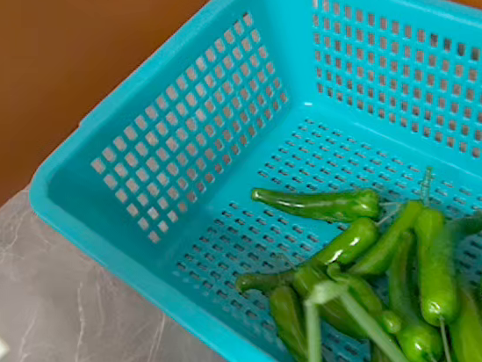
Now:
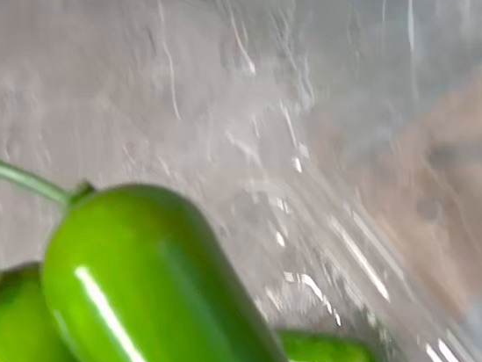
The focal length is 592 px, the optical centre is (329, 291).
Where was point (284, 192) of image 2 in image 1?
out of view
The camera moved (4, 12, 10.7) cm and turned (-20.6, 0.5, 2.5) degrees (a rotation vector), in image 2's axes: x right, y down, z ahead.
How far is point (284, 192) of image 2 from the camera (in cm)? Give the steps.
In image 1: out of view, so can't triangulate
Depth ≈ 23.6 cm
